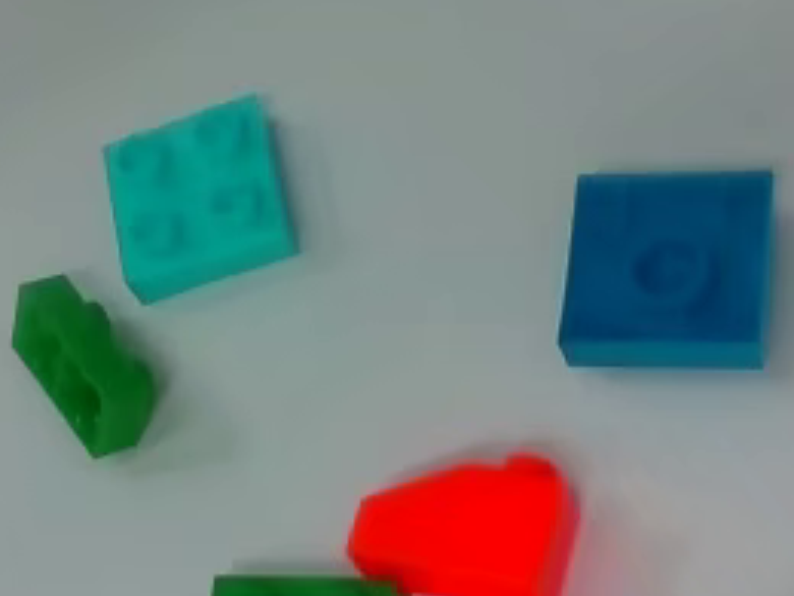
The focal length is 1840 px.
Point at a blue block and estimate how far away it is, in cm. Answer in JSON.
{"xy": [670, 273], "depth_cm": 30.1}
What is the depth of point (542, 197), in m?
0.326
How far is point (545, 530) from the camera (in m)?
0.288
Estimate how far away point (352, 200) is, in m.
0.339
